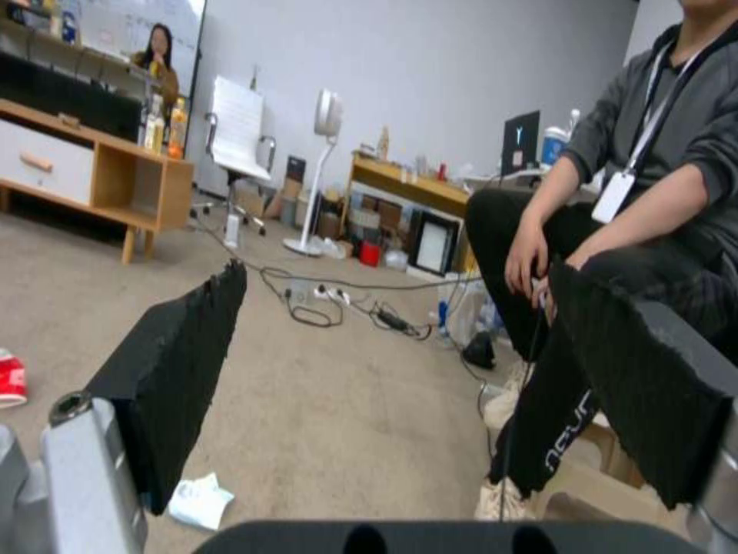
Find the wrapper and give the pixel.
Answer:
(10,377)

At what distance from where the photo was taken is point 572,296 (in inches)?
4.31

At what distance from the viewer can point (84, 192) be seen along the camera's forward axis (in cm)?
161.6

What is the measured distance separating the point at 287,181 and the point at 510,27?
3.119m

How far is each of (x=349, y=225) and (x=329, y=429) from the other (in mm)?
2969

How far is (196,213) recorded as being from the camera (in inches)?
124.08

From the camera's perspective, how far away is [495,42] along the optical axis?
183.97 inches

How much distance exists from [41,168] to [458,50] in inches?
170.94

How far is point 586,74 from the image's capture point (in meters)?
4.792

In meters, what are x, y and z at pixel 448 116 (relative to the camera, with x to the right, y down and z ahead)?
(1.010, -1.541, 4.785)

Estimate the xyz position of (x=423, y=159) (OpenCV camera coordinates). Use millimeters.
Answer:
(581, -941, 3999)

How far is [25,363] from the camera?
90.0 centimetres

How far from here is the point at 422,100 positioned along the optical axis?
4.734m

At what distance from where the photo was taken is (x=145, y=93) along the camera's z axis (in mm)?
3054

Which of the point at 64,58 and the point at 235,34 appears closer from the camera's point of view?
the point at 64,58

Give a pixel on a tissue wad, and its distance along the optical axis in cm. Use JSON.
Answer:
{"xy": [199, 500], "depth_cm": 69.8}

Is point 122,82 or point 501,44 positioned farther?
point 501,44

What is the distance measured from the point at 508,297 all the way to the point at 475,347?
875mm

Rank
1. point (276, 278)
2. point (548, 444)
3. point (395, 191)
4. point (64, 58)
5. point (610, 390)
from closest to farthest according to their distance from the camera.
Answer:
point (610, 390) → point (548, 444) → point (276, 278) → point (64, 58) → point (395, 191)
